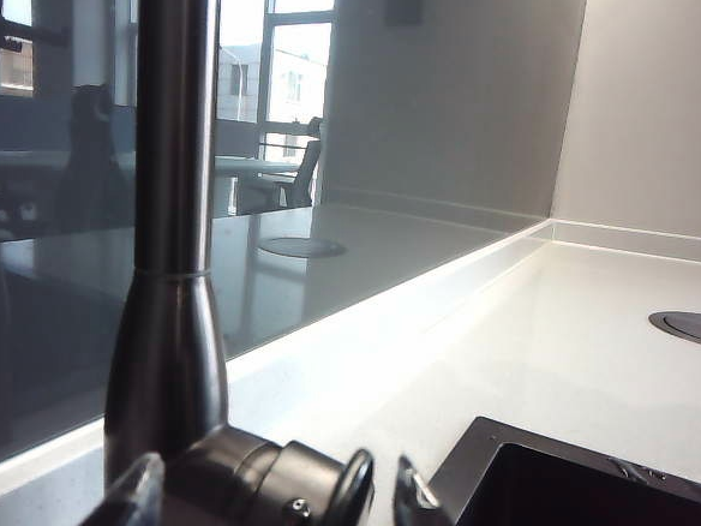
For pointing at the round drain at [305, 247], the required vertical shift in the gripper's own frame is down.
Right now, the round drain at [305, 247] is 12.6 inches from the gripper tips.
